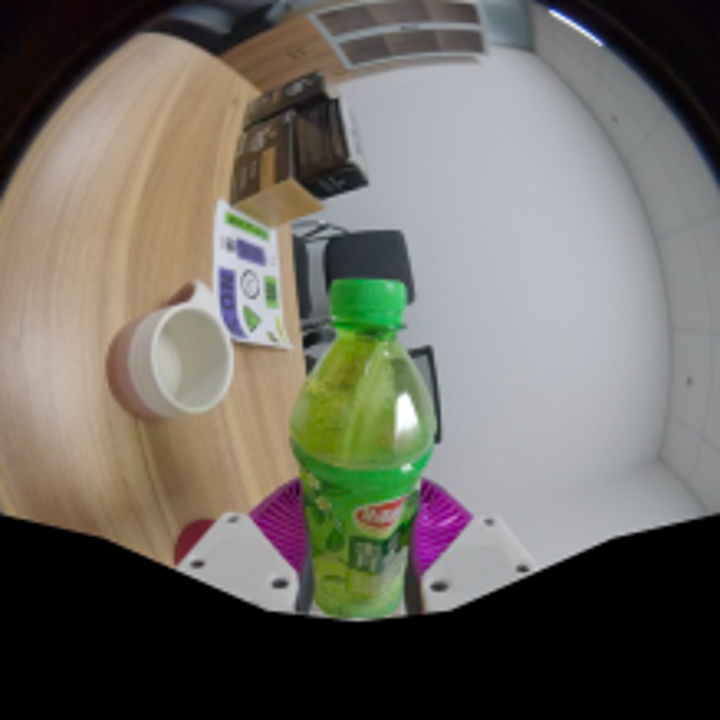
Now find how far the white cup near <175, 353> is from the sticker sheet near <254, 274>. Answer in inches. 7.0 inches
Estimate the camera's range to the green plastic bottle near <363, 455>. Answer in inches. 3.4 inches
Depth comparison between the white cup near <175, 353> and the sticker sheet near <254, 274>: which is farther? The sticker sheet
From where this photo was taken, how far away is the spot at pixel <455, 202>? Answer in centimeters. 129.8 centimeters
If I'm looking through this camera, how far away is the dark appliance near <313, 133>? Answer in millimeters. 266 millimeters
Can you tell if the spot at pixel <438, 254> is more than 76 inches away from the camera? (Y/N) N
